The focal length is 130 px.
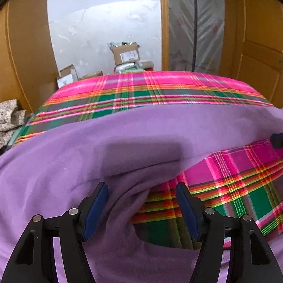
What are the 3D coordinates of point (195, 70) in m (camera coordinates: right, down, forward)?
(0.647, -0.871, 1.376)

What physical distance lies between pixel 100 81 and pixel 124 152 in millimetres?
318

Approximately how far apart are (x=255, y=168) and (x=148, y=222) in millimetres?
162

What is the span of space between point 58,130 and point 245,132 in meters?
0.301

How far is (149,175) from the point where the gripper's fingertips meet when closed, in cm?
1.1

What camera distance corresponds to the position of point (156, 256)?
0.079 meters

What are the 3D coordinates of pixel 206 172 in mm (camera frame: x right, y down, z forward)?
(76, 35, 142)

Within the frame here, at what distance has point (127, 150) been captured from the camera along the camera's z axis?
142mm

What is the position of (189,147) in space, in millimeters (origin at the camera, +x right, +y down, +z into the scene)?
(57, 6, 154)

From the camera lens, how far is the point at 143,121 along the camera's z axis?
169mm

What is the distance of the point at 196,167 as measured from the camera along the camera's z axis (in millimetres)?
147

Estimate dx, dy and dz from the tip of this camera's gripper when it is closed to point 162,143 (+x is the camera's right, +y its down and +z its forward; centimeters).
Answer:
(2.2, -4.0, 2.1)

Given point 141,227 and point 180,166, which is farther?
point 180,166

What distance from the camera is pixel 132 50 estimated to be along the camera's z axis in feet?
2.826

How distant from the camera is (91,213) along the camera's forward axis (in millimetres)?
71

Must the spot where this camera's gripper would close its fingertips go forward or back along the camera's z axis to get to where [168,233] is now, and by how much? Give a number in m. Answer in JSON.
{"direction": "back", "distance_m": 0.029}

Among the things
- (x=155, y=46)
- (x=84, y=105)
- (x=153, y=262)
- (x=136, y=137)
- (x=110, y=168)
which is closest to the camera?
(x=153, y=262)

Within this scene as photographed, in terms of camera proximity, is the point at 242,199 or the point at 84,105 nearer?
the point at 242,199

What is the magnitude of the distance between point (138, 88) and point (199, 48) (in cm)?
144.6

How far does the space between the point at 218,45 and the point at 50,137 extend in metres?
1.843

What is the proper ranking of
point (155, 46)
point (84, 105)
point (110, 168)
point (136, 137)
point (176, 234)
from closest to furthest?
1. point (176, 234)
2. point (110, 168)
3. point (136, 137)
4. point (84, 105)
5. point (155, 46)

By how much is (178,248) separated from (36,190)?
160 millimetres

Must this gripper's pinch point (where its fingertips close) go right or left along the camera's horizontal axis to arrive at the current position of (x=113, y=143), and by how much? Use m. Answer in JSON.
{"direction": "left", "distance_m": 0.032}

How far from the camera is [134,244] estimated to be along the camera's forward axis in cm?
8.4

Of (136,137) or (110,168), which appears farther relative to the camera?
(136,137)

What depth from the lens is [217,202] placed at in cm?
11.5

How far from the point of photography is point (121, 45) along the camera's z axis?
32.95 inches
